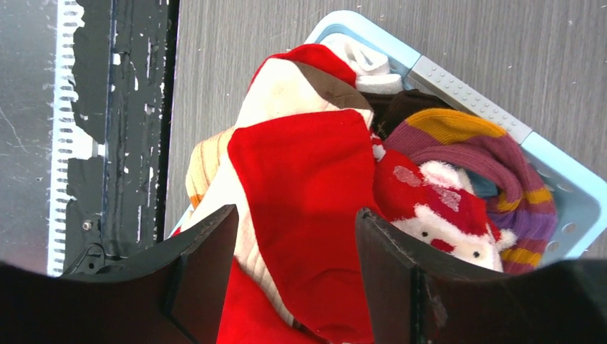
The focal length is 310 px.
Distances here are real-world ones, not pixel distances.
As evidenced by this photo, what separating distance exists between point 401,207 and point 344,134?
52 mm

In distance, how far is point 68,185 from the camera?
32.7 cm

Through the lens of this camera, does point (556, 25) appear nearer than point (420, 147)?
No

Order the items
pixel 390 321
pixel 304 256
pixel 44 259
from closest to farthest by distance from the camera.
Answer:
pixel 390 321, pixel 304 256, pixel 44 259

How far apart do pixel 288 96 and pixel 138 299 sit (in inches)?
5.71

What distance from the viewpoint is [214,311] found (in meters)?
0.112

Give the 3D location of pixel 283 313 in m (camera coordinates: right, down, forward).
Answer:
(-0.009, 0.078, 0.174)

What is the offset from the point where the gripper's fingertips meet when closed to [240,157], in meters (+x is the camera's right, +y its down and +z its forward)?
(-0.028, -0.028, 0.014)

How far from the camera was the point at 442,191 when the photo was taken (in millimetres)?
177

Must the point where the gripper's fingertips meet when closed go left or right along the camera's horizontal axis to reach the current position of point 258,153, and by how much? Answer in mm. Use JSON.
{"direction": "left", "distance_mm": 19}

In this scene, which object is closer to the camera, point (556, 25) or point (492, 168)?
point (492, 168)

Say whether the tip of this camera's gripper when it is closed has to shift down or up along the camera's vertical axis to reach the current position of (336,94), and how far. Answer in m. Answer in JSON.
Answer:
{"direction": "up", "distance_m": 0.068}

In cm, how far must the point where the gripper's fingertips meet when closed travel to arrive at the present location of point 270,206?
2.1

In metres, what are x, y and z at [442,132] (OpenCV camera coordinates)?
(0.091, -0.027, 0.197)

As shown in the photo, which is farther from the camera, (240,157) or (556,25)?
(556,25)

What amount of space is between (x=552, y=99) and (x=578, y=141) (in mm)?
39

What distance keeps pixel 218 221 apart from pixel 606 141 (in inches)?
12.08

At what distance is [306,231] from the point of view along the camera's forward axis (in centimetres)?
16.5

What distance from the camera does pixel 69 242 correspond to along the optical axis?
12.98 inches

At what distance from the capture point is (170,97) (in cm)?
30.8

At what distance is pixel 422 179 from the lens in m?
0.180

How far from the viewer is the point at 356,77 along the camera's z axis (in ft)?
0.671

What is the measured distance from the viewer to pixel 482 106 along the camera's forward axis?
18.3 cm

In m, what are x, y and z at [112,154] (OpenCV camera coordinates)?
(-0.195, -0.022, 0.319)

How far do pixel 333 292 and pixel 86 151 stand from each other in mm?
304

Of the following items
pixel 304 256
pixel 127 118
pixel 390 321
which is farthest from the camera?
pixel 127 118

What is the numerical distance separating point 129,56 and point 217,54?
9.5 cm
